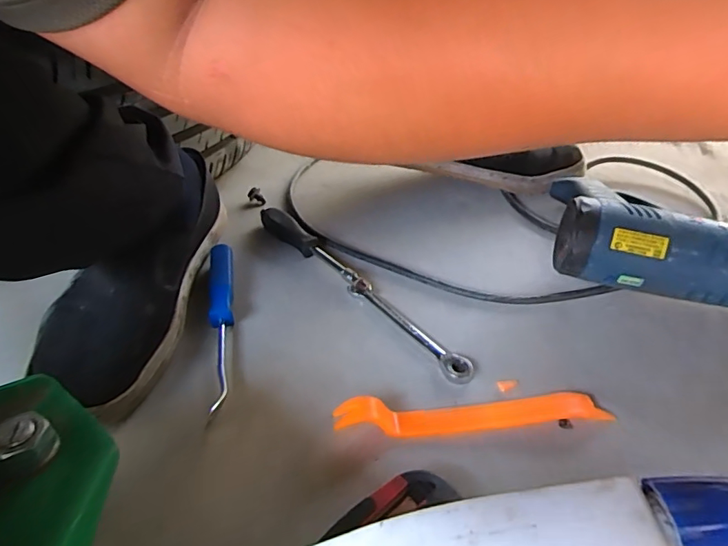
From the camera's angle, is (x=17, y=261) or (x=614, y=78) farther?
(x=17, y=261)

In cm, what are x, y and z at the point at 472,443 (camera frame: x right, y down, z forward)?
(7.4, 11.8, 34.6)

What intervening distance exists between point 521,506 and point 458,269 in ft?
1.377

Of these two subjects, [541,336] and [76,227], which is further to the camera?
[541,336]

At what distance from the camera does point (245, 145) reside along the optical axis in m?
0.618

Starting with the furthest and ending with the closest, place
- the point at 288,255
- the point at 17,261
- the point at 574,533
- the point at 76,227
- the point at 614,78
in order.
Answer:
the point at 288,255 > the point at 76,227 > the point at 17,261 > the point at 614,78 > the point at 574,533

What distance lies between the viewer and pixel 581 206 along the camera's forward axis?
43.7 cm

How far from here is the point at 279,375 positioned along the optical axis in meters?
0.389

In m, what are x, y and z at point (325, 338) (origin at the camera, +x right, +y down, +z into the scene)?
(-0.034, 0.055, 0.417)

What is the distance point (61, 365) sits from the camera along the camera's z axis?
342 millimetres

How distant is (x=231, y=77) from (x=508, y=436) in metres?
0.295

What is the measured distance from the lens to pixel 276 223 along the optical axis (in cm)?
53.1

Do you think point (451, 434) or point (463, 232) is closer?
point (451, 434)

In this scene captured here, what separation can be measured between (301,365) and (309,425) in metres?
0.055

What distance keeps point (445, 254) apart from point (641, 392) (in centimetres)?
21.7

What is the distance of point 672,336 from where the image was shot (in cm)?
43.4

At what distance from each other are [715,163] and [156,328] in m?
0.729

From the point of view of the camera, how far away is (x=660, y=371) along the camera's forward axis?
40.3 cm

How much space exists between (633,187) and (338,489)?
1.772ft

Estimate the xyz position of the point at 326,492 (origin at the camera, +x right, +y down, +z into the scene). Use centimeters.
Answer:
(-2.5, 14.2, 31.7)

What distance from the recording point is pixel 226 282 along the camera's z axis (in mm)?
448

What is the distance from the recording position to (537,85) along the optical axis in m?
0.165

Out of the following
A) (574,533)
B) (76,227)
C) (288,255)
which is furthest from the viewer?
(288,255)
